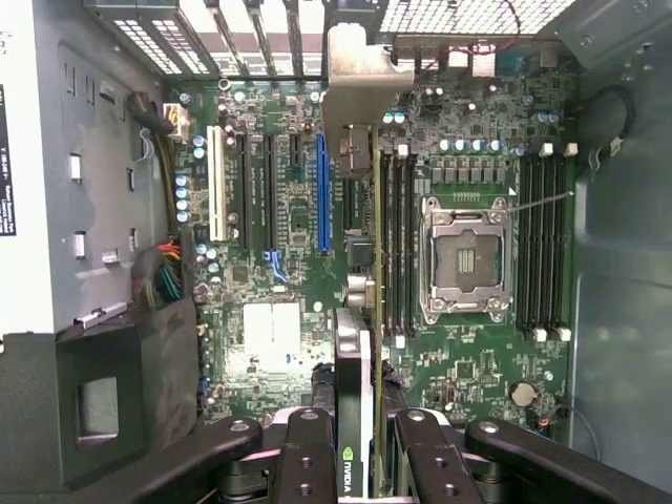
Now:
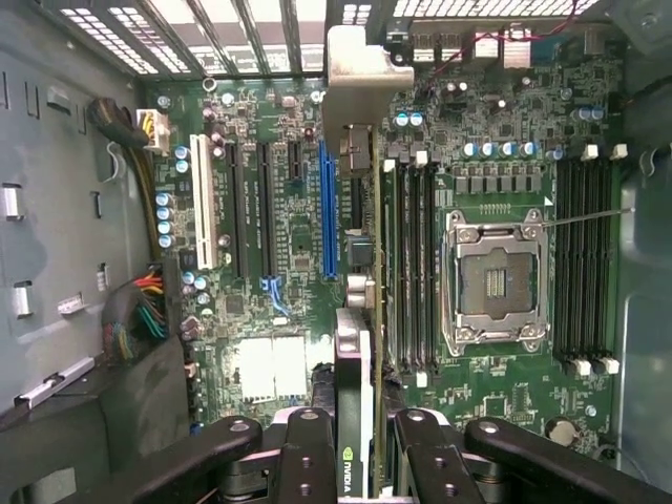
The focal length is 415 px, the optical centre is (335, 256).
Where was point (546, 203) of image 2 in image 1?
[510, 192]
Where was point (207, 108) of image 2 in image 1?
[222, 104]
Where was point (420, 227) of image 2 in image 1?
[401, 210]
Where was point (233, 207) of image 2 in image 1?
[242, 189]
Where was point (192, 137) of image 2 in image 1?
[209, 127]
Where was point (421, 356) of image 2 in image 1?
[401, 323]
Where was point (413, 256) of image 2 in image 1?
[394, 236]
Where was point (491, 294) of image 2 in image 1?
[462, 270]
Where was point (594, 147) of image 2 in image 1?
[550, 145]
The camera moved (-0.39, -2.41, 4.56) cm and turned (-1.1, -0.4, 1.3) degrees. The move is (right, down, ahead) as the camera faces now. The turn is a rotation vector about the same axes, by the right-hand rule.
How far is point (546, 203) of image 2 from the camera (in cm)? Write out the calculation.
Match in image 1: (510, 192)
Lens distortion: small
Without the rotation = (510, 192) rotated by (1.1, 0.4, -1.3) degrees = (512, 180)
Parallax in x = 512 - 546 = -34 px
Pixels from centre = 512 - 335 = 177 px
Depth = (focal length × move right - pixels from centre × move ahead) / parallax = (415 × (-0.39) - 177 × 4.56) / (-34) = (-161.85 - 807.12) / (-34) = -968.97 / (-34) = 28.5 cm
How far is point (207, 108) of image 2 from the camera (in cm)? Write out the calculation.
Match in image 1: (222, 104)
Lens distortion: small
Without the rotation = (222, 104) rotated by (1.1, 0.4, -1.3) degrees = (221, 98)
Parallax in x = 221 - 207 = 14 px
Pixels from centre = 221 - 335 = -114 px
Depth = (focal length × move right - pixels from centre × move ahead) / parallax = (415 × (-0.39) - (-114) × 4.56) / 14 = (-161.85 - (-519.84)) / 14 = 357.99 / 14 = 25.6 cm
